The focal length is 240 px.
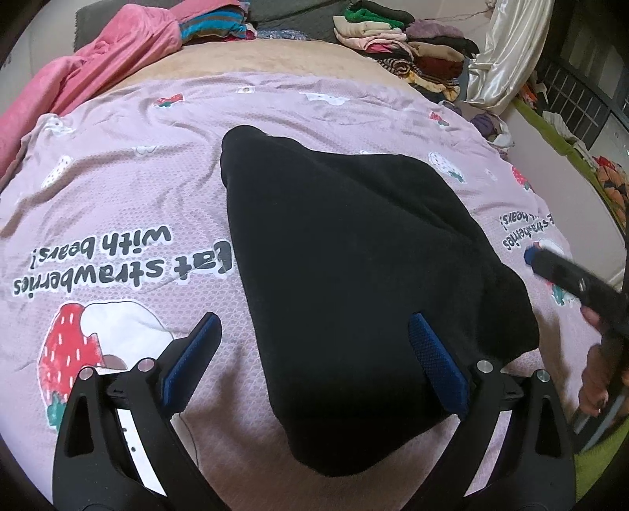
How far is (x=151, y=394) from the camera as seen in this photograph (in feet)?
0.166

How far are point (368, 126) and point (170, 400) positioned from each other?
0.405 meters

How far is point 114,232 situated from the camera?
0.159 metres

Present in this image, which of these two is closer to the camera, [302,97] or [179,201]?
[179,201]

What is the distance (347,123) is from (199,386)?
0.376 m

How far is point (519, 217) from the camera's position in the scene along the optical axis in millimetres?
296

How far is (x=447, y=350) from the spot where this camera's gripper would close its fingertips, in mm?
75

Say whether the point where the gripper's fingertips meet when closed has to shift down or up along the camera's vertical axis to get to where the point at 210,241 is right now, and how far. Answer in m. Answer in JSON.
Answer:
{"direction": "up", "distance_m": 0.041}

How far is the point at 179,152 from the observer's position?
22.7 cm

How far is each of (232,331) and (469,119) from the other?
165.9cm

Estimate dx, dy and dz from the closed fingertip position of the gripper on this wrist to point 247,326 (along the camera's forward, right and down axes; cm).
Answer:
(1.6, -4.2, 1.4)

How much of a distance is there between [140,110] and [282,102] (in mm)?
247

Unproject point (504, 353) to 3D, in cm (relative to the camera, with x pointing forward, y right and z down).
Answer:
(12.8, 14.4, 7.8)

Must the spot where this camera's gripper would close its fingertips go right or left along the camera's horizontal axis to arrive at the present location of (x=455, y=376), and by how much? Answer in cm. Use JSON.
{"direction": "right", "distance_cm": 4.8}

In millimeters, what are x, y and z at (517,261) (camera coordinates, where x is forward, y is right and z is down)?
(235, 269, 16)

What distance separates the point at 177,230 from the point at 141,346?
0.316 ft

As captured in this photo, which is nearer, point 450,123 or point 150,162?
point 150,162

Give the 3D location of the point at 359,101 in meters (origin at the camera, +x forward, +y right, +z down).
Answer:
(0.419, 0.093, -0.301)

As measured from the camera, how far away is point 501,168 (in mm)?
412

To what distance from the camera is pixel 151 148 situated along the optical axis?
0.706 ft

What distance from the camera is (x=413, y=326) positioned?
98 millimetres

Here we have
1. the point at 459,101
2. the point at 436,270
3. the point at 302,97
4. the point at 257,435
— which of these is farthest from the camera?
the point at 459,101

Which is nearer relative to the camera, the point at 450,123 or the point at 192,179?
the point at 192,179

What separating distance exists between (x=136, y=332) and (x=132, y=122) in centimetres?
32.1

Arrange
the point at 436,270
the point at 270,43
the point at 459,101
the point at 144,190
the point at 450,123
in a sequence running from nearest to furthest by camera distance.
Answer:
the point at 436,270
the point at 144,190
the point at 450,123
the point at 270,43
the point at 459,101

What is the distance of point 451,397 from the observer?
6.0 centimetres

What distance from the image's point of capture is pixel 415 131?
38.8 centimetres
